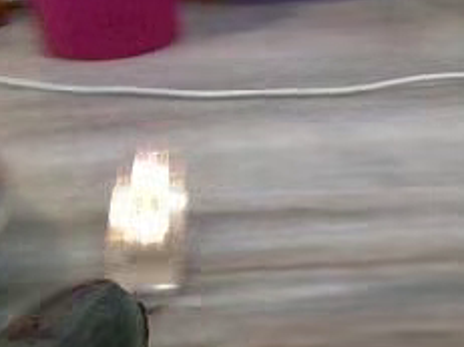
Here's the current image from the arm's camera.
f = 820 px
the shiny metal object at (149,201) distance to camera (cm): 27.8
